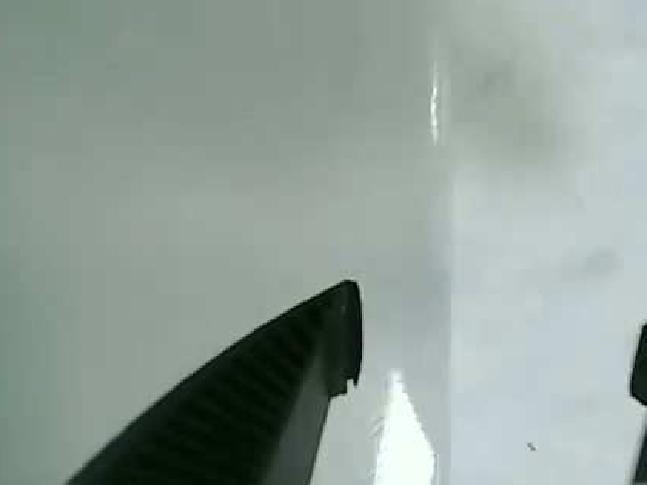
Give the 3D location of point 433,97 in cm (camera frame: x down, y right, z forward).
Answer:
(-3.5, 2.7, 16.5)

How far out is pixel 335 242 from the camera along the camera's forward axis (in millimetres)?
177

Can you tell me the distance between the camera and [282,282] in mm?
181

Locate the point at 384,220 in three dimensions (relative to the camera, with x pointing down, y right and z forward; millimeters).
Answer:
(-5, 15, 175)

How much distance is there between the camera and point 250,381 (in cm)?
10.9

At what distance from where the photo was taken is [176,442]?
0.325 feet

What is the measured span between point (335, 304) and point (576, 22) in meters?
0.089

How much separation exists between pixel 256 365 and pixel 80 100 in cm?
9.2

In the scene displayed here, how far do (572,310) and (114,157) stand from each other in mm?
121

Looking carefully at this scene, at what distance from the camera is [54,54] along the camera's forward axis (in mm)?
168

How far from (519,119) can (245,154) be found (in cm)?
6.7

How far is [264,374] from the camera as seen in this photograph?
0.362 feet

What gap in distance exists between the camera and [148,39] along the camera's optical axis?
0.544 feet

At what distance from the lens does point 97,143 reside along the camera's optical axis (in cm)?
17.3

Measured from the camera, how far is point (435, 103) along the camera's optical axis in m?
0.165

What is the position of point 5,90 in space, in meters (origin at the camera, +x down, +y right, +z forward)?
(-0.036, -0.075, 0.170)

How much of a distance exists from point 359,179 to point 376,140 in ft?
0.035

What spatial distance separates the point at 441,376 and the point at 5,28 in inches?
5.35
